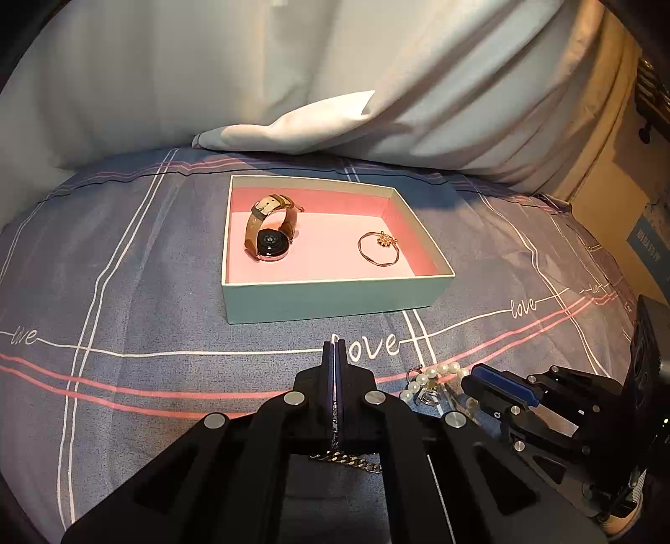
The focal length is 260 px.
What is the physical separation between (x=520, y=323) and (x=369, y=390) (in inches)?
11.10

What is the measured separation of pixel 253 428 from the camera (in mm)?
63

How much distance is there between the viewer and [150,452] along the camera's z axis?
106 mm

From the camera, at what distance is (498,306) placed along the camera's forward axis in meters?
0.27

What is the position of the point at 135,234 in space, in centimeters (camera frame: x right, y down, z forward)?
(-23.0, -5.4, 22.7)

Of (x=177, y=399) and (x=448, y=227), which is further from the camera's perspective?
(x=448, y=227)

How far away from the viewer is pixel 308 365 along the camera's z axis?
0.18 meters

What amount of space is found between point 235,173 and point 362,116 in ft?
0.65

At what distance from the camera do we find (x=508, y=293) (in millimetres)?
288

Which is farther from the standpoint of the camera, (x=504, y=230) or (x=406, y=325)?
(x=504, y=230)

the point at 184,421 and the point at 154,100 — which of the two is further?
the point at 154,100

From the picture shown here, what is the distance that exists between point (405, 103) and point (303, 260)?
0.820 feet

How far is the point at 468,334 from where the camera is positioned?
0.759 feet

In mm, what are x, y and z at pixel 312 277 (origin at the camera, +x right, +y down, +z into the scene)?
(-21, -4, 240)

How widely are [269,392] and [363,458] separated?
78mm

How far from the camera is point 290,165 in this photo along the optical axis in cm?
36.3

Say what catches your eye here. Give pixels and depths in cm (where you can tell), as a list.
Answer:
- watch (272,241): 24.4 cm
- pearl bracelet (421,379)
- gold bracelet (379,249)
- silver chain (348,458)
- teal box (335,297): 19.3 cm

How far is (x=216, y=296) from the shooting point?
200 mm
